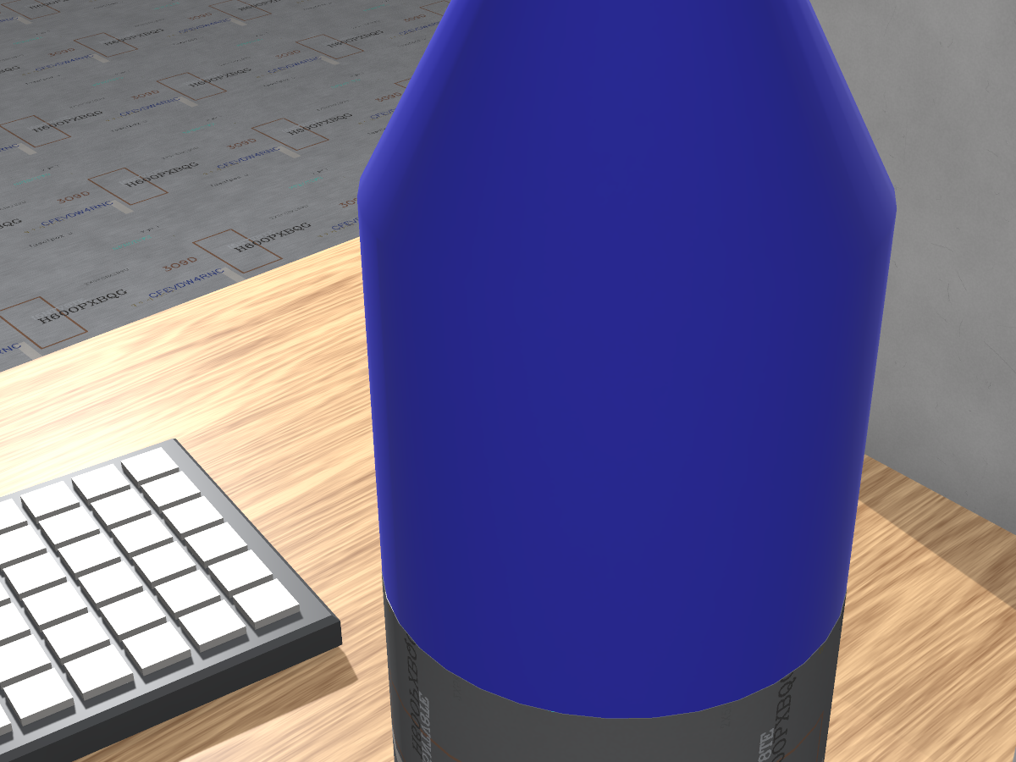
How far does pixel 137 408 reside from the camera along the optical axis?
2.077 feet

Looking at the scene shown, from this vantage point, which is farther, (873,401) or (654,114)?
(873,401)

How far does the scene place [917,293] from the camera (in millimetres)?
551

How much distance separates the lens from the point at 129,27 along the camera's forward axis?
12.200ft

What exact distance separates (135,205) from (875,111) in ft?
8.086

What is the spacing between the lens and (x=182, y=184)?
9.604 ft

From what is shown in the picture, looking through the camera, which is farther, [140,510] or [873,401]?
[873,401]

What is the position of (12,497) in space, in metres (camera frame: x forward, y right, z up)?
(0.557, -0.178, -0.042)

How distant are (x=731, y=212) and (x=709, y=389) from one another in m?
0.026

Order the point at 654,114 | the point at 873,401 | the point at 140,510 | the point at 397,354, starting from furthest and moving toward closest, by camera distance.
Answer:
the point at 873,401 > the point at 140,510 > the point at 397,354 > the point at 654,114

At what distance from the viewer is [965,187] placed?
519mm

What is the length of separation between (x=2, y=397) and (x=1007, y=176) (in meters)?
0.404

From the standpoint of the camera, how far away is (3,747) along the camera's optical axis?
0.450 meters

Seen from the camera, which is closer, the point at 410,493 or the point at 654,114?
the point at 654,114

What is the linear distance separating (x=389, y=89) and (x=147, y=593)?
2931 mm

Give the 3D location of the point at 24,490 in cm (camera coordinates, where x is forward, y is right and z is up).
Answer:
(56.0, -17.5, -4.0)

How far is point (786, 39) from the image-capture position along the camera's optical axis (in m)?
0.224

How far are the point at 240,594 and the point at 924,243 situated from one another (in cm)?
26.4

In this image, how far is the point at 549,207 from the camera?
0.219m

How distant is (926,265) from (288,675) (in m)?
0.261

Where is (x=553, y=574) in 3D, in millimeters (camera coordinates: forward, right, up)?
(245, 7, -31)

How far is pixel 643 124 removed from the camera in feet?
0.709

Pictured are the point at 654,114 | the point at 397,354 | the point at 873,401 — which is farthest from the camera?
the point at 873,401
